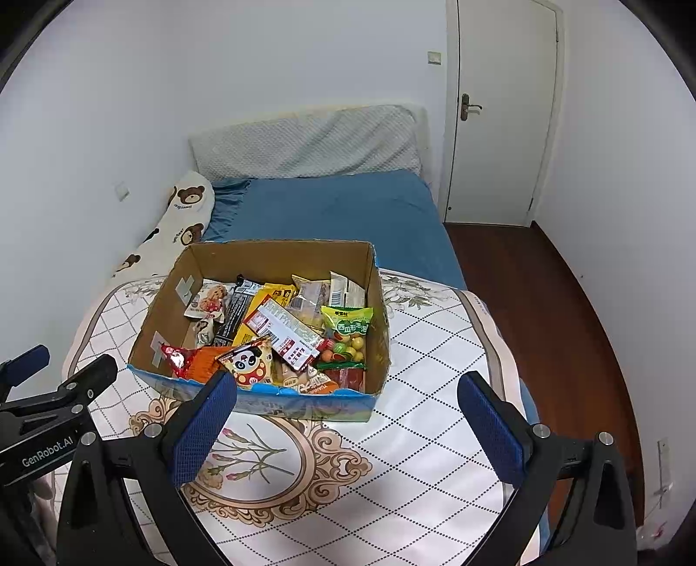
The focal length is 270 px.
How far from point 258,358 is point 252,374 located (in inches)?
0.90

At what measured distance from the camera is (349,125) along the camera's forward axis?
1.399 m

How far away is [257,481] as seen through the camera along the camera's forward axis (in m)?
0.287

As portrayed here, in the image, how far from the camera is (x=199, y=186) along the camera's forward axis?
1343mm

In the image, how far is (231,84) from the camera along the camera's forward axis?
46.51 inches

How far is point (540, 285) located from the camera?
1.470 meters

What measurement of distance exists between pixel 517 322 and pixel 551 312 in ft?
1.042

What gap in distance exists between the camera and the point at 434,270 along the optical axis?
972mm

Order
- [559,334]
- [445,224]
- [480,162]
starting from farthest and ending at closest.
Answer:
[445,224] > [480,162] > [559,334]

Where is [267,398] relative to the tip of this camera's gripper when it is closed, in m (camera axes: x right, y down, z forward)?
(-0.089, 0.078, 0.145)

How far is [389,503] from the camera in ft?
0.887

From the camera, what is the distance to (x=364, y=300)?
0.444 m

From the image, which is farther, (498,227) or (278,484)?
(498,227)

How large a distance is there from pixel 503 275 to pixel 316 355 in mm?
1610

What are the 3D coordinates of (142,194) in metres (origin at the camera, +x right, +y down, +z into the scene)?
(-1.120, -0.552, 1.077)

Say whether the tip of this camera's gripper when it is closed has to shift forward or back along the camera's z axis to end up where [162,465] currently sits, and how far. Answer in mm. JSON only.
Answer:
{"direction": "back", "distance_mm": 79}

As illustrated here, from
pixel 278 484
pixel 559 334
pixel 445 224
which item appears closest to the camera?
pixel 278 484

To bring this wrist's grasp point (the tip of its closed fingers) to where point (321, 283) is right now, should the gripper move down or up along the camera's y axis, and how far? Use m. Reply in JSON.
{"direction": "up", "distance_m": 0.056}

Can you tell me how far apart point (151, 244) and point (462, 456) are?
4.844 ft

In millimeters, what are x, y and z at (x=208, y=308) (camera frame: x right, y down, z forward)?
(-239, 23, 421)

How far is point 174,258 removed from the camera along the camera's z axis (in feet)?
3.540

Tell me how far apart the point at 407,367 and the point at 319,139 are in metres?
1.543

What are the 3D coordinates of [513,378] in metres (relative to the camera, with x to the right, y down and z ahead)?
(0.263, 0.130, 0.350)

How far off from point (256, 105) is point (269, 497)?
6.118ft

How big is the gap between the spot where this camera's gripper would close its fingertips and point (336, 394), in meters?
0.146

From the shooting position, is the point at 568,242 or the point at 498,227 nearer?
the point at 568,242

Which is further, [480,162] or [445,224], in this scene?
[445,224]
